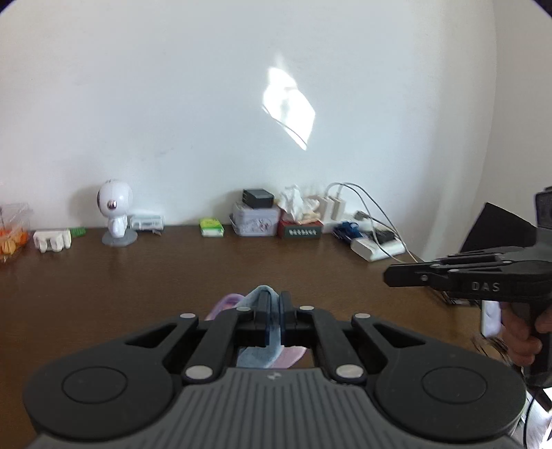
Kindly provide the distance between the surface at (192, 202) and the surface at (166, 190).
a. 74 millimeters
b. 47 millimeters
a
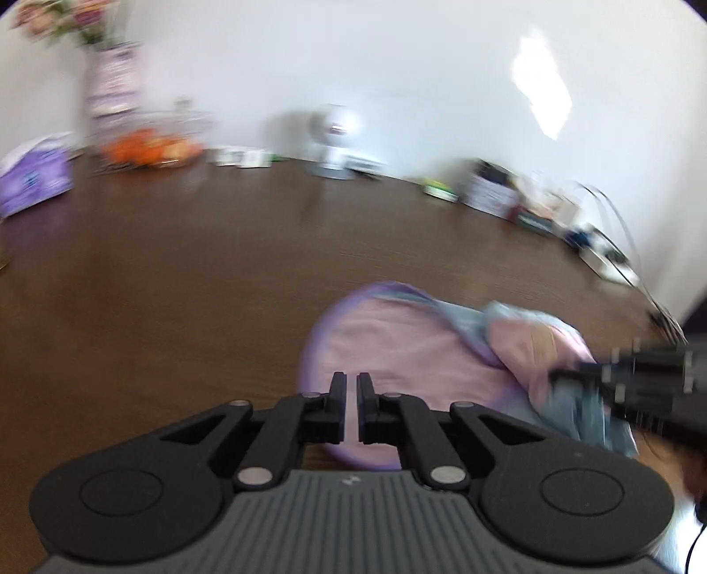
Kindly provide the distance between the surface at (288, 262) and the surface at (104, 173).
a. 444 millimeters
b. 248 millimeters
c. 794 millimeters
a
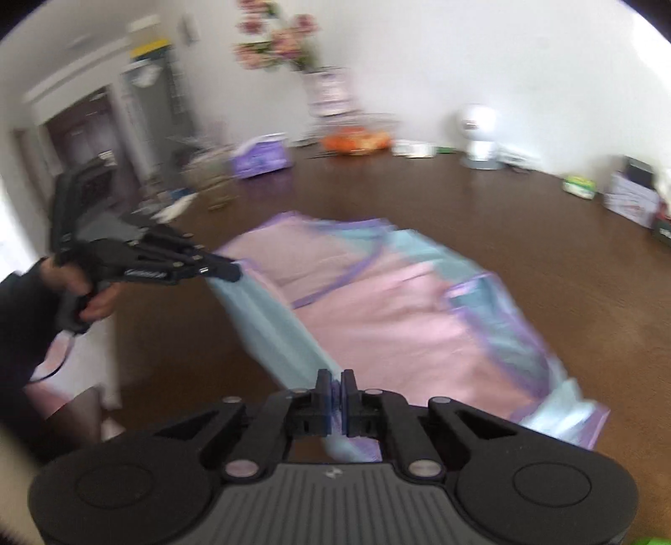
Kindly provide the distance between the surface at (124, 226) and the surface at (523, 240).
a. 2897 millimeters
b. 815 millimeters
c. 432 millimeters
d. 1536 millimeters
c
